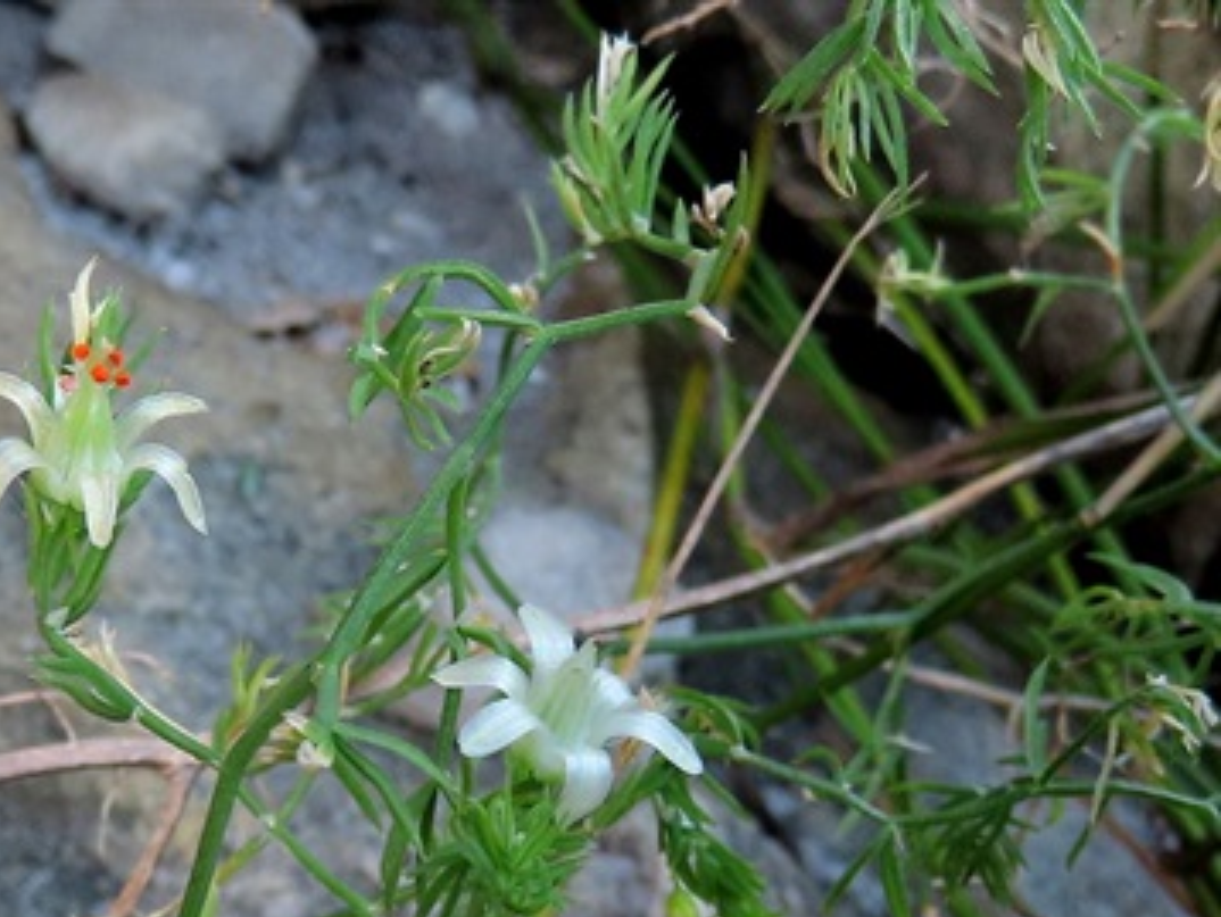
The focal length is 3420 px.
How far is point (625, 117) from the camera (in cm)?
31.6
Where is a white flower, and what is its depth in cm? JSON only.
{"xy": [83, 431], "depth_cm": 27.5}
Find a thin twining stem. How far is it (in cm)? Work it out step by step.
Pixel: (881, 536)
Opposite edges: (581, 632), (1168, 421)
Apparent size = √((1168 - 581)² + (632 - 421)²) = 624 px
Real size ≈ 7.0 cm
Distance from the camera = focal length × real size / apparent size = 3420 × 7.0 / 624 = 38.4 cm
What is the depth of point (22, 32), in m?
0.52
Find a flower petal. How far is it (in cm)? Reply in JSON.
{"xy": [486, 676], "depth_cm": 28.6}
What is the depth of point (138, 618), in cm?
42.9
